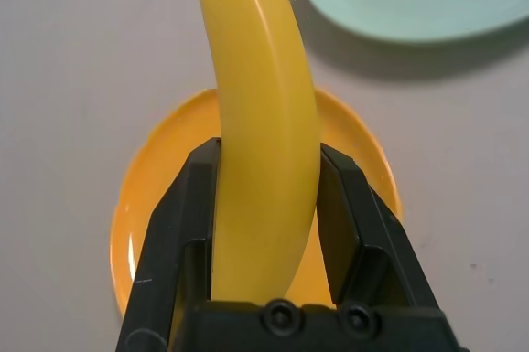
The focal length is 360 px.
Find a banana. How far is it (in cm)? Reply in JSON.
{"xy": [269, 160], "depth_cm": 10.5}
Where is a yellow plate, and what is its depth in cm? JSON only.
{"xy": [190, 125], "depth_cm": 29.9}
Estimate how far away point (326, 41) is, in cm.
27.7
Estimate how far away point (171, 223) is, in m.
0.09
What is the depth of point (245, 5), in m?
0.10
